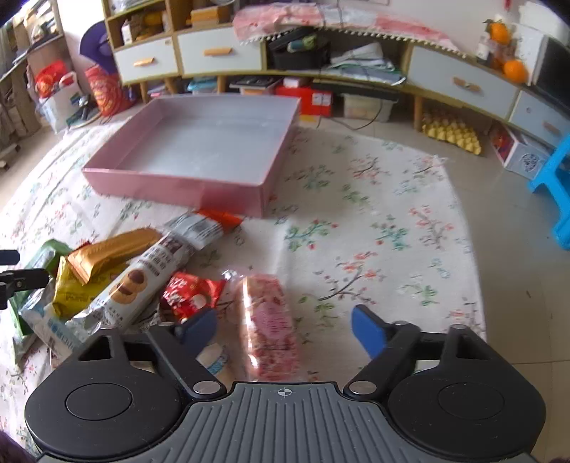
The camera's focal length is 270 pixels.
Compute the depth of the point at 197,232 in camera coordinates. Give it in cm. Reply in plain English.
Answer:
The estimated depth of the point at 197,232 from the camera is 21 cm.
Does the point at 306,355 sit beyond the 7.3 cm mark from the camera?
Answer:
Yep.
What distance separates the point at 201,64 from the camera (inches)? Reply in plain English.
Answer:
The distance from the camera to the point at 201,64 is 33 in.
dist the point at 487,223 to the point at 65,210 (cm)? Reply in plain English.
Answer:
The distance separating the point at 487,223 and the point at 65,210 is roughly 99 cm.
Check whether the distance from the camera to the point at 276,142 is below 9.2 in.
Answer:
Nope.
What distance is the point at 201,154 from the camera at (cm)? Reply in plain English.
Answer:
The point at 201,154 lies at roughly 31 cm from the camera.
